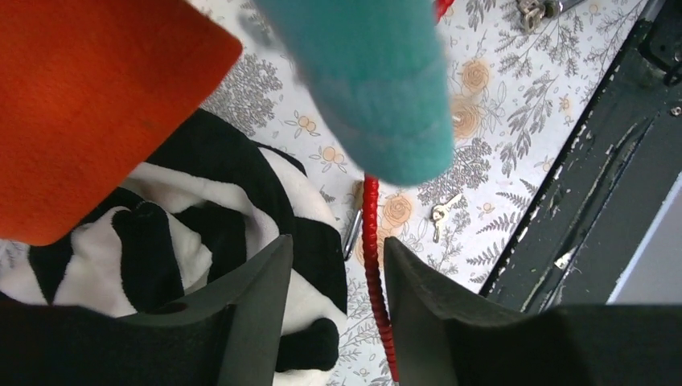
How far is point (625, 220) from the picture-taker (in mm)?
350

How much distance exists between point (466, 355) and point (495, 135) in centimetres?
32.0

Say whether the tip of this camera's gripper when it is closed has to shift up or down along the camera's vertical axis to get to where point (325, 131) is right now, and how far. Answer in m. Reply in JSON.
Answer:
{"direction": "up", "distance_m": 0.078}

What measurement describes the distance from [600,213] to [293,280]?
31.3cm

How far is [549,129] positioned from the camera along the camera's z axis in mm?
337

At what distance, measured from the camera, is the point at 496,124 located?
0.331 metres

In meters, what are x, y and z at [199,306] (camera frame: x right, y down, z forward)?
(-0.031, 0.023, 0.073)

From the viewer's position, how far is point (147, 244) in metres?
0.194

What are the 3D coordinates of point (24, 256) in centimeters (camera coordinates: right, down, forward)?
(-26.8, 5.1, 28.8)

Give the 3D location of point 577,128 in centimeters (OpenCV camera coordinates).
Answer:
(23.5, -6.9, 34.4)

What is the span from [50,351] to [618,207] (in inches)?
17.39

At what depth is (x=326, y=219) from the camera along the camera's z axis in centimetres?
28.2

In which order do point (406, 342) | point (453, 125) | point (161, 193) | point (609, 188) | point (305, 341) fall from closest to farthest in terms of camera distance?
1. point (406, 342)
2. point (161, 193)
3. point (305, 341)
4. point (453, 125)
5. point (609, 188)

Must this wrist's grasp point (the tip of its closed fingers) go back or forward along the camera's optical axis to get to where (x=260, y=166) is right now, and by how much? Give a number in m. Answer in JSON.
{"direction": "forward", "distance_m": 0.091}

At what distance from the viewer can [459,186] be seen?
0.331 meters

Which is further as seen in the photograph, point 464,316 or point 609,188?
point 609,188

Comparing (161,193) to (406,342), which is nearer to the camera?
(406,342)

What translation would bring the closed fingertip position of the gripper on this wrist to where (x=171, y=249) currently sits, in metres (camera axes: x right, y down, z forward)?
(-0.102, 0.013, 0.059)

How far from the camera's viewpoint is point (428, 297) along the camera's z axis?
81 mm

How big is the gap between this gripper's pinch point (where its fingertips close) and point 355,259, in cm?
17.9

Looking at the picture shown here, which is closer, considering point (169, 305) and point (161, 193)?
point (169, 305)

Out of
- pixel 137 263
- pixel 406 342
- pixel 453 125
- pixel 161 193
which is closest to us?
pixel 406 342

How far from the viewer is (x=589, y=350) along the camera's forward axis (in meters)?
0.031

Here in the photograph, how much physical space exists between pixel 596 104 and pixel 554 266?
6.59 inches

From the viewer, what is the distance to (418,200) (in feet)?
1.074

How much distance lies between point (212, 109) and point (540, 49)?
1.027 feet

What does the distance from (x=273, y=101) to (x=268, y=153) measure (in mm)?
59
